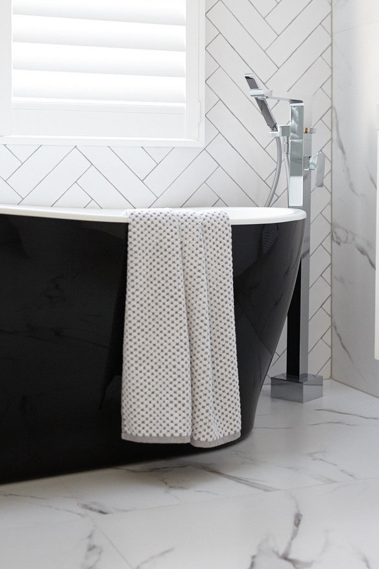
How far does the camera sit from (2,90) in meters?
2.47

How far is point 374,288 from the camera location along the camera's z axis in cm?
270

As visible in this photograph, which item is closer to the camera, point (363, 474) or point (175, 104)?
point (363, 474)

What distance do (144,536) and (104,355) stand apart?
0.43 metres

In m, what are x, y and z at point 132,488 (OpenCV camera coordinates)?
(-0.14, 0.48, 1.90)

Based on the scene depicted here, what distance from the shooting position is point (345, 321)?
9.55ft

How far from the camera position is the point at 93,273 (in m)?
1.82

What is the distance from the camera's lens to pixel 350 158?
284 centimetres

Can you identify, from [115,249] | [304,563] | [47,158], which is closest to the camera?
[304,563]

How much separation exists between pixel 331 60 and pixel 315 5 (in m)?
0.21

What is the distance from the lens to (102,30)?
8.34 feet

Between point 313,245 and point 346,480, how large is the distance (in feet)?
3.85

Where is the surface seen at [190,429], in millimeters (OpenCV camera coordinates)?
(2, 341, 1904)

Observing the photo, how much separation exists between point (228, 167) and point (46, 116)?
68 centimetres

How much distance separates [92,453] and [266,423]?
0.66 metres

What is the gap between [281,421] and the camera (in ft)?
8.03

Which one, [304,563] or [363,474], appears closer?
[304,563]

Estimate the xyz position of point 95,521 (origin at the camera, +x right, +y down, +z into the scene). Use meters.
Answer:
(-0.20, 0.50, 1.70)

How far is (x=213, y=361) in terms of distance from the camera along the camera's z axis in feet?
6.46

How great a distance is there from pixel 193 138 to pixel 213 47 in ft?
1.10

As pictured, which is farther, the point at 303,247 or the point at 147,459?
the point at 303,247

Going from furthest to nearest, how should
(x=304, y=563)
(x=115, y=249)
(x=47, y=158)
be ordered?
(x=47, y=158), (x=115, y=249), (x=304, y=563)

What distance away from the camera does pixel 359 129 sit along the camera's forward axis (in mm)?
2772
